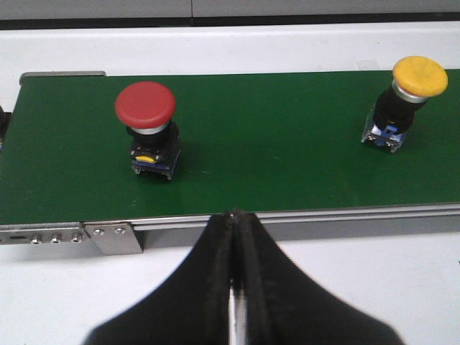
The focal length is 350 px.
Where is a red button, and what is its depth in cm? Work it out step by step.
Position in the image: (146, 104)
Endpoints: (115, 104), (175, 104)
Size in pixels = 175 − 115 = 60 px
Physical size ≈ 3.9 cm
Depth = focal length × physical size / size in pixels = 350 × 3.9 / 60 = 22.8 cm
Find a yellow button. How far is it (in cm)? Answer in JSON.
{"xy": [419, 75], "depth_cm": 25.4}
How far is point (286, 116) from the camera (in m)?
0.324
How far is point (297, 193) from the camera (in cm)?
28.2
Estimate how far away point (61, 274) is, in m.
0.307
